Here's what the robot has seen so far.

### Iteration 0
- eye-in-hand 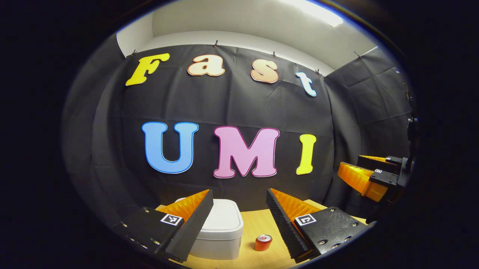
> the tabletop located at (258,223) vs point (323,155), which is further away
point (323,155)

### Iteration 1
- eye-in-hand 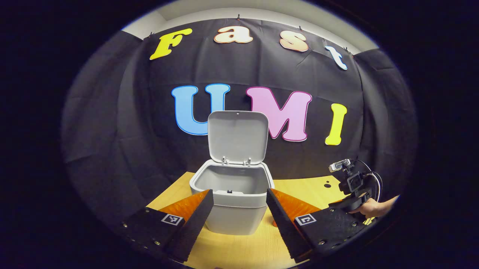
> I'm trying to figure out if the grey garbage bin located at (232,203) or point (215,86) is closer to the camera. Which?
the grey garbage bin located at (232,203)
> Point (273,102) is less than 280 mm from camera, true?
no
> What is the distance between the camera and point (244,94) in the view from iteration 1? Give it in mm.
578 mm
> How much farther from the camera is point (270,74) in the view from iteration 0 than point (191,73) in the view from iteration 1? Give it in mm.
138 mm
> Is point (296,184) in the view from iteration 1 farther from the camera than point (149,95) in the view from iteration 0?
yes
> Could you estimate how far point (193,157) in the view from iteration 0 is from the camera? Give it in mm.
595 mm
